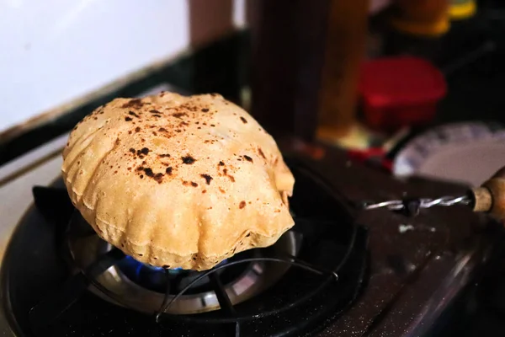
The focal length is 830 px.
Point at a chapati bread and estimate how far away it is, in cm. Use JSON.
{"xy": [178, 179], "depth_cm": 56.0}
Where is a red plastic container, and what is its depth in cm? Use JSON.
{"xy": [400, 92], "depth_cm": 98.0}
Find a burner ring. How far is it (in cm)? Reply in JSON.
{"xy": [186, 302], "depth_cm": 60.9}
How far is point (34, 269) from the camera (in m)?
0.61
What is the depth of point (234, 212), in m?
0.56
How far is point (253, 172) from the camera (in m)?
0.58
